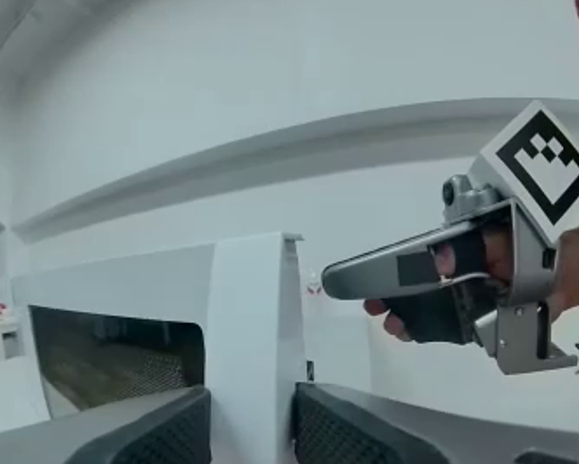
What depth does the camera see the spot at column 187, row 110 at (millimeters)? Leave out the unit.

1090

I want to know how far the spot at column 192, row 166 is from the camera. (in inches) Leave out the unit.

47.2

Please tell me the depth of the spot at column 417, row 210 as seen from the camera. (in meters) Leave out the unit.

0.970

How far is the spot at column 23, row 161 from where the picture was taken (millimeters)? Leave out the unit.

1551

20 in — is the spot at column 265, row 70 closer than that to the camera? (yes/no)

no

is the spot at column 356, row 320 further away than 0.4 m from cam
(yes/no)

yes

